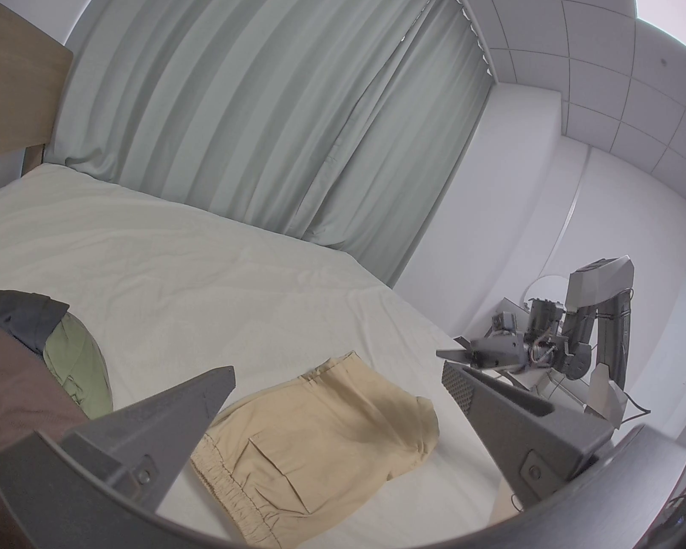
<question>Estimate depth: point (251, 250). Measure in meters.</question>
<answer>0.859 meters</answer>
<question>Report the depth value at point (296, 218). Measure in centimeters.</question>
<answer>134.2 centimeters</answer>
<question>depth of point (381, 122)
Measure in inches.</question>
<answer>50.0 inches</answer>
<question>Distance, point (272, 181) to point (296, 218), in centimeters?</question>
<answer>28.3 centimeters</answer>
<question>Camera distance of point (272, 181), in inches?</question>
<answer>45.2 inches</answer>
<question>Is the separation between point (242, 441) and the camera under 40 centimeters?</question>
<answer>yes</answer>
